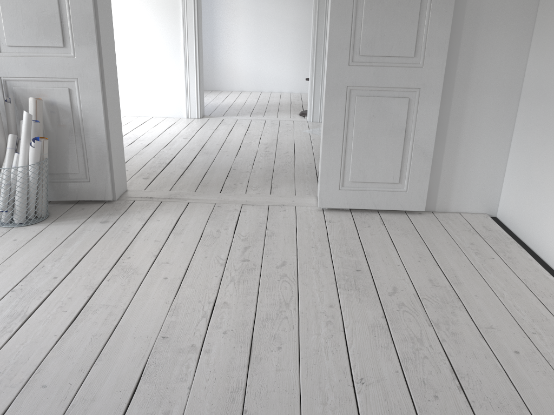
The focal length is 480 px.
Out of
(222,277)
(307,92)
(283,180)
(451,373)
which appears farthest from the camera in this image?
(307,92)

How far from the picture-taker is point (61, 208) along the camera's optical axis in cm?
294

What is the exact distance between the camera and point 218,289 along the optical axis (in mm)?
2086

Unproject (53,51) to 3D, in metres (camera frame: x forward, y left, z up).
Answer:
(2.70, 1.26, 0.87)

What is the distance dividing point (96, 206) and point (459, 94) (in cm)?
230

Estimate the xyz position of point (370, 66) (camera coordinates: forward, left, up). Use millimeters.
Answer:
(2701, -525, 784)

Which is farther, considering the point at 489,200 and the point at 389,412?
the point at 489,200

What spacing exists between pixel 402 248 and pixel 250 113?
426 cm

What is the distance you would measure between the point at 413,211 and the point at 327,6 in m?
3.32

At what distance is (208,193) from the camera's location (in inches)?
129

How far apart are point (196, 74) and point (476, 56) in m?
3.75

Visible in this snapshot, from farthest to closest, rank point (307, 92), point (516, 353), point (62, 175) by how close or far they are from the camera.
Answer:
point (307, 92) → point (62, 175) → point (516, 353)

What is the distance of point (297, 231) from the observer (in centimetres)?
270

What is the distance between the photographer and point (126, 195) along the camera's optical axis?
125 inches

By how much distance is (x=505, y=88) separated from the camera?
110 inches

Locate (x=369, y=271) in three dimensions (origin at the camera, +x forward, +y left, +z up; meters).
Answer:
(2.28, -0.44, -0.31)

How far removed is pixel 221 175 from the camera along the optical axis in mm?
3687

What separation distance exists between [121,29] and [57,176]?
329 cm

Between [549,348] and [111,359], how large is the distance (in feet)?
5.14

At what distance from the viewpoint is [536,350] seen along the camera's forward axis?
1738 mm

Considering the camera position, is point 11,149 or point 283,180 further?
point 283,180

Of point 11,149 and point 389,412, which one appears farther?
point 11,149

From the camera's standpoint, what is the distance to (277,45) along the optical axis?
8251 millimetres
